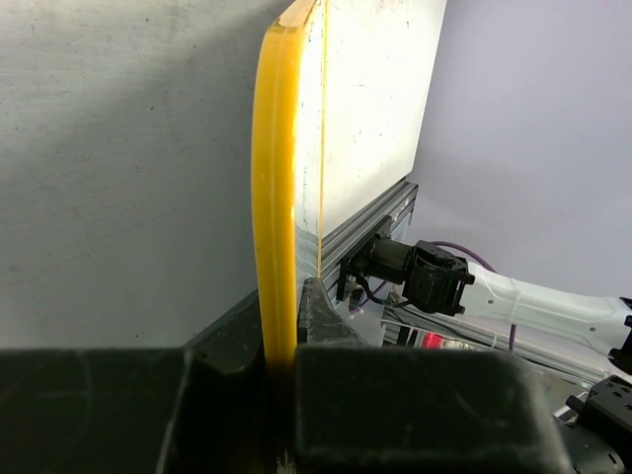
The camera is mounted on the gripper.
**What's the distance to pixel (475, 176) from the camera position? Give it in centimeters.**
Around 75.8 cm.

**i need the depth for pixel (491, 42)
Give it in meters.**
Depth: 0.663 m.

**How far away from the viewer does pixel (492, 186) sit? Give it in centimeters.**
Looks like 75.1 cm.

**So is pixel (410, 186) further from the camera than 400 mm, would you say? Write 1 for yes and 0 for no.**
1

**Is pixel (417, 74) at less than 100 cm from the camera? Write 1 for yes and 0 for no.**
1

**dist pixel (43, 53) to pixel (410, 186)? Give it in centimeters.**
It comes to 72.1 cm.

